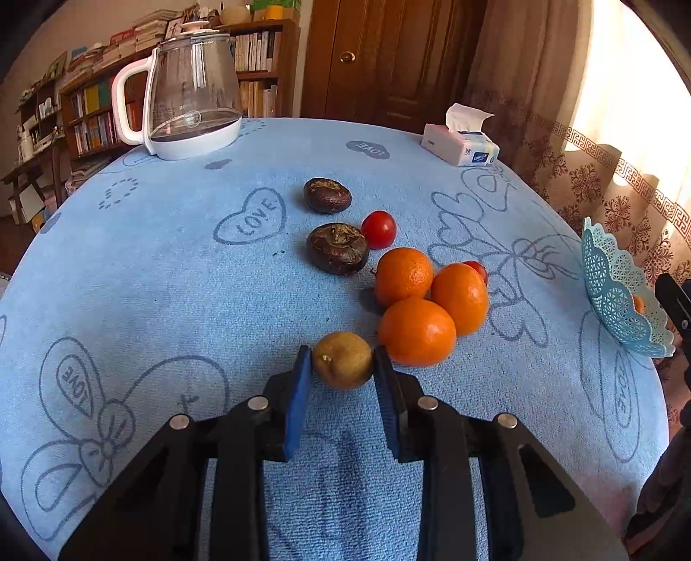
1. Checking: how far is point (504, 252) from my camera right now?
The depth is 22.8 cm.
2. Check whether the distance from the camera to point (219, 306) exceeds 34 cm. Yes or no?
no
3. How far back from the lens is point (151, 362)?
About 11.5 cm from the camera.
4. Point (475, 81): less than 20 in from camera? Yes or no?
no
